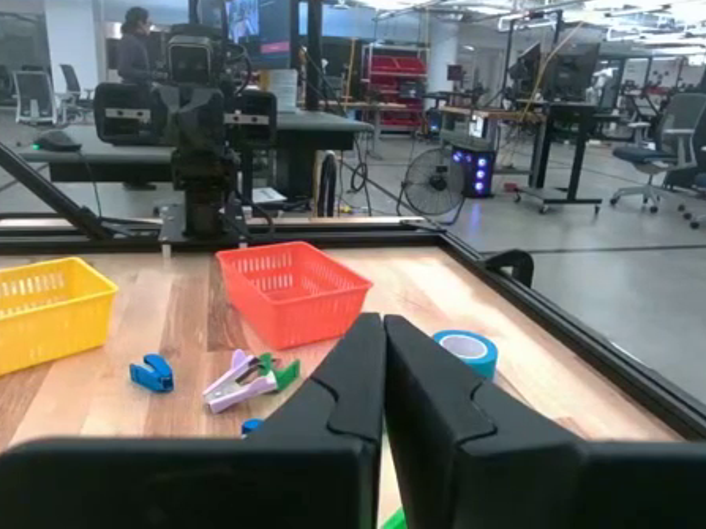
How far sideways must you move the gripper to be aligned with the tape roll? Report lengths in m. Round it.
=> Right 0.11 m.
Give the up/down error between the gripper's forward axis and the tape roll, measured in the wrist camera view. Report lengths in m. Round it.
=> Down 0.20 m.
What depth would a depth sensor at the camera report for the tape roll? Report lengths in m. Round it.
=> About 0.47 m.
